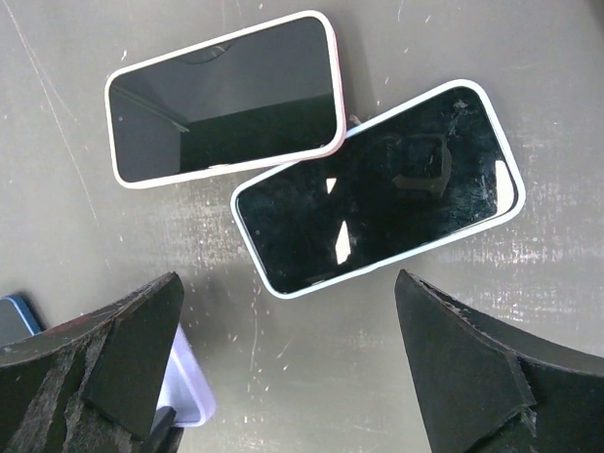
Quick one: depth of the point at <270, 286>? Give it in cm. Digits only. 23.4
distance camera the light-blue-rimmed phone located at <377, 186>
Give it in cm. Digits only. 20.7
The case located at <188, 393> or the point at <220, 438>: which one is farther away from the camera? point at <220, 438>
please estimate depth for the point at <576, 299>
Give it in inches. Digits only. 7.8
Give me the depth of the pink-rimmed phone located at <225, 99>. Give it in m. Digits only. 0.216
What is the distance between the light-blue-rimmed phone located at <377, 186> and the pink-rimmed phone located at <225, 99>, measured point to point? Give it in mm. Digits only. 98
